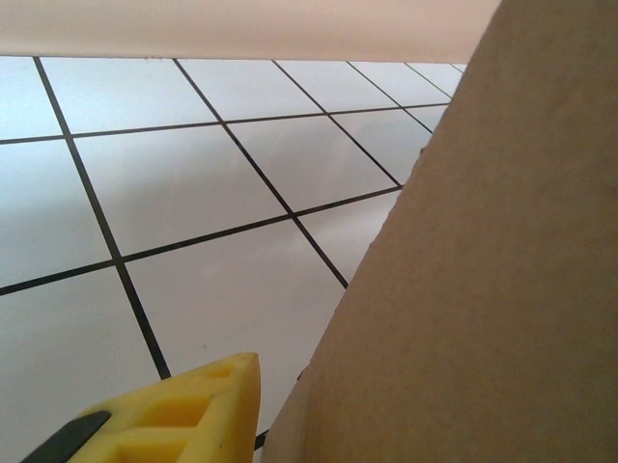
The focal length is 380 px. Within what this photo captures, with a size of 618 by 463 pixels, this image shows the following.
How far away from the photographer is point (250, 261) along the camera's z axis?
7.85 inches

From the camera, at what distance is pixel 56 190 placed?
0.195 m

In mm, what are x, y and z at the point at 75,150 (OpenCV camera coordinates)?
(-134, -48, 219)

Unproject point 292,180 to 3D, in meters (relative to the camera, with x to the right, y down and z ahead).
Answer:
(-0.010, -0.035, 0.256)

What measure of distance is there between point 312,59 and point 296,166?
0.744 feet

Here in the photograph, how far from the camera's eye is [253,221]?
22.0cm

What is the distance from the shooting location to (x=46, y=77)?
0.258m

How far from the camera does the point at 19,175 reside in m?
0.195

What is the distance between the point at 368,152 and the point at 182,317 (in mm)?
204

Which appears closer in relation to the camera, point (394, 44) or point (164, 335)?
point (164, 335)

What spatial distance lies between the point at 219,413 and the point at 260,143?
0.232m

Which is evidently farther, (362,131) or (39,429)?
(362,131)

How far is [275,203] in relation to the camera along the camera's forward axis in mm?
236

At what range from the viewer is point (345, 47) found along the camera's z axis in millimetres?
455

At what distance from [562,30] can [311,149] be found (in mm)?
254

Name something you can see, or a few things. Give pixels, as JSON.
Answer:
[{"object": "raised cardboard panel", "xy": [483, 271]}]

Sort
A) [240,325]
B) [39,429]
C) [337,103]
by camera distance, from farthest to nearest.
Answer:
[337,103] > [240,325] > [39,429]

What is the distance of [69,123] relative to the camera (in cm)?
23.3
